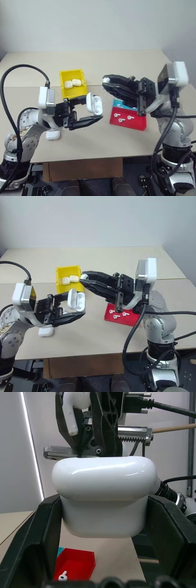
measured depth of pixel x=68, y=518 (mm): 93
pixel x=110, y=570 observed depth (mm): 322
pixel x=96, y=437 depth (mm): 121
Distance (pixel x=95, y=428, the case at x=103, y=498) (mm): 60
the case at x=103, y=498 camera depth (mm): 79
